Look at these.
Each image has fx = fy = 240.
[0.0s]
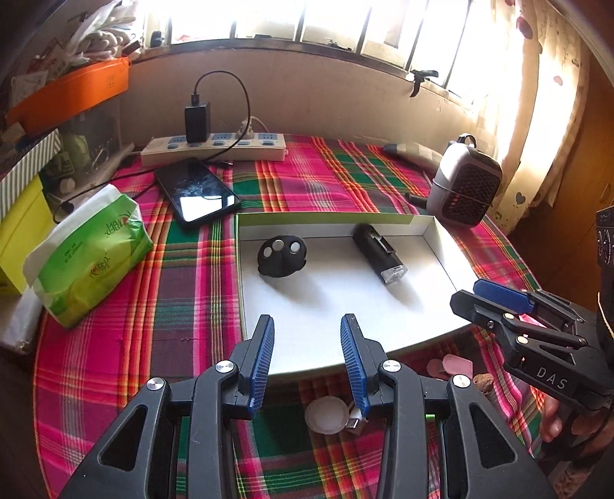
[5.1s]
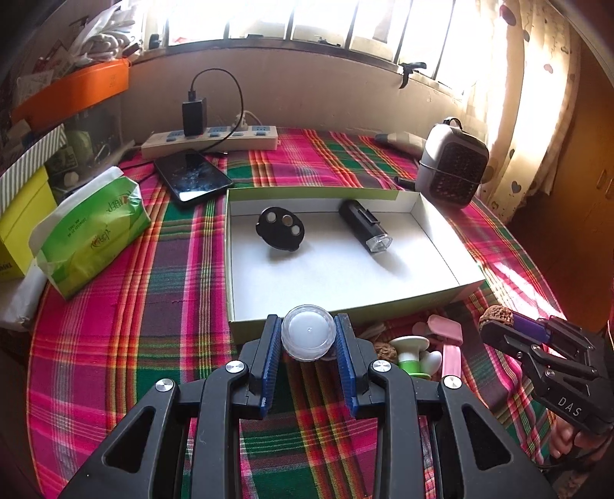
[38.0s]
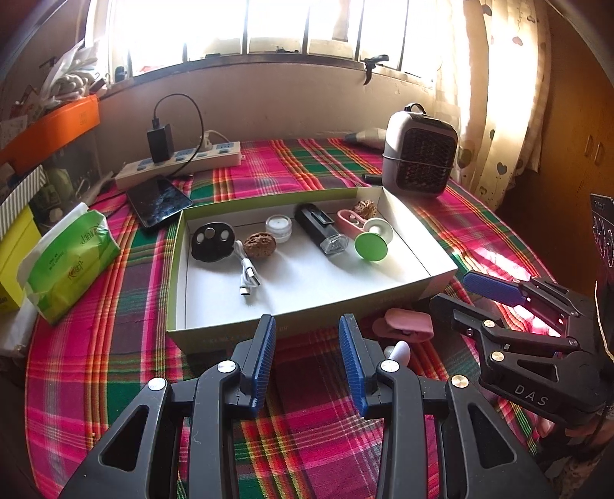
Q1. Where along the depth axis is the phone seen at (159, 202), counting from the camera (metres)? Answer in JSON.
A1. {"estimate_m": 0.280}

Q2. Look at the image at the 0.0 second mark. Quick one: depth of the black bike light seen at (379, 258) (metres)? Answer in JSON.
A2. {"estimate_m": 0.230}

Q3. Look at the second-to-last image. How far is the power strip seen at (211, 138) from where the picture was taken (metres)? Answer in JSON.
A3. {"estimate_m": 0.342}

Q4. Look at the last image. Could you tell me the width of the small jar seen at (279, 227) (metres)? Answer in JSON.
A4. {"estimate_m": 0.027}

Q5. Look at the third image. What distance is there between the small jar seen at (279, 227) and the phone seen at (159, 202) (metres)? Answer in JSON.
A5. {"estimate_m": 0.193}

